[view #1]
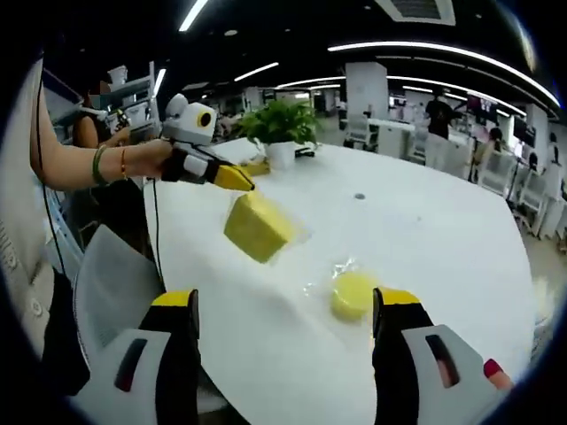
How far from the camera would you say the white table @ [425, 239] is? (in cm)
36.5 centimetres.
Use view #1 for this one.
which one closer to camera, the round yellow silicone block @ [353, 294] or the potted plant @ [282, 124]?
The round yellow silicone block.
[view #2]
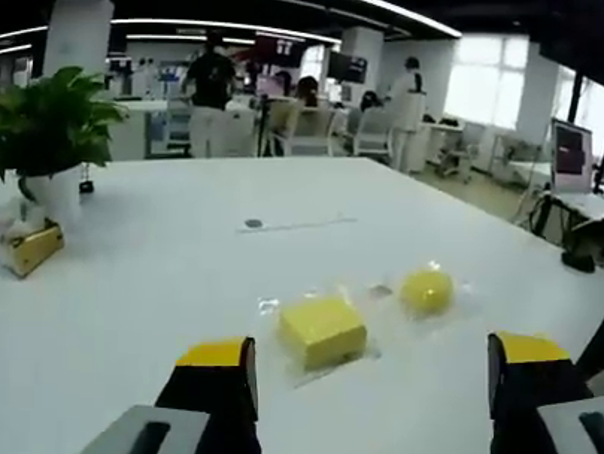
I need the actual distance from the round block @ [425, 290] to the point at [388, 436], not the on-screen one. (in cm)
23.7 centimetres.
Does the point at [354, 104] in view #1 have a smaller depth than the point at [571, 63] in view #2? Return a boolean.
False
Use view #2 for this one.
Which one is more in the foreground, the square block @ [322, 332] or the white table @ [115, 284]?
The square block.
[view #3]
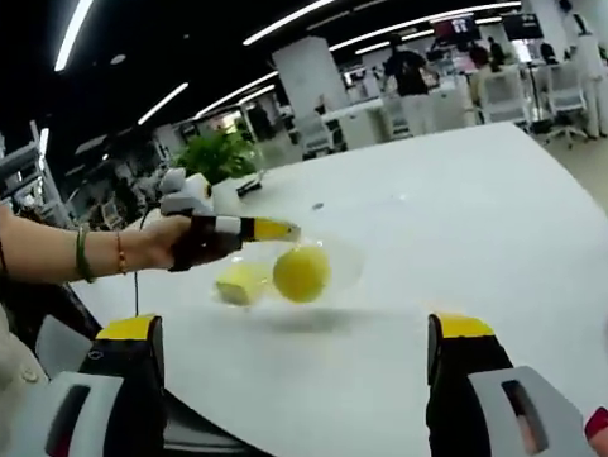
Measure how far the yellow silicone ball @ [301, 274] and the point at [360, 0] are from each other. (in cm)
571.3 centimetres.
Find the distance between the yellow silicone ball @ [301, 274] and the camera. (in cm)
35.4 centimetres.
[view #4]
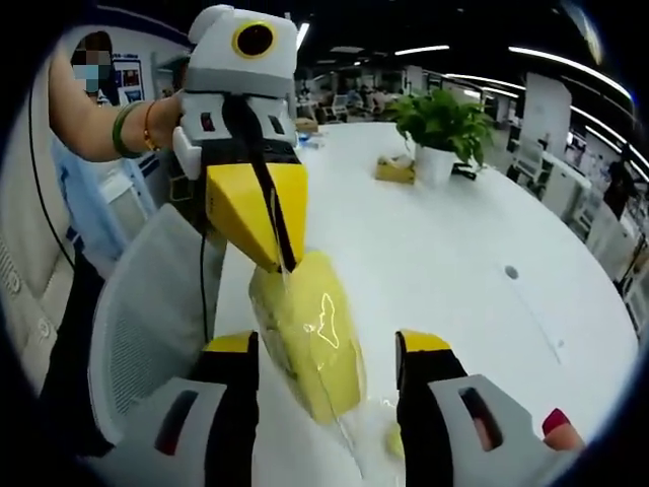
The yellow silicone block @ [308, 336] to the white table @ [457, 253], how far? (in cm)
42.9 centimetres.
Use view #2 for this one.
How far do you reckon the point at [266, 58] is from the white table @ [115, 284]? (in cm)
338.8 centimetres.
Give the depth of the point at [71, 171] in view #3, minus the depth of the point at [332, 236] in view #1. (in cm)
367.2 centimetres.
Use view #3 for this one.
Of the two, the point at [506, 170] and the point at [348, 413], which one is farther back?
The point at [506, 170].
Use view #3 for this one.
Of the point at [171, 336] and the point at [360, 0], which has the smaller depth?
The point at [171, 336].
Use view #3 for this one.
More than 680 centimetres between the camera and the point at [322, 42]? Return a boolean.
False
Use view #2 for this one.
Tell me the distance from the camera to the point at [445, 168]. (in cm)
435.3 centimetres.
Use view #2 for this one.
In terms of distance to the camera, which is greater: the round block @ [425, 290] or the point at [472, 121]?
The point at [472, 121].
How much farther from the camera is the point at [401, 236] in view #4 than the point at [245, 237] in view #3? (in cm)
10.8 centimetres.
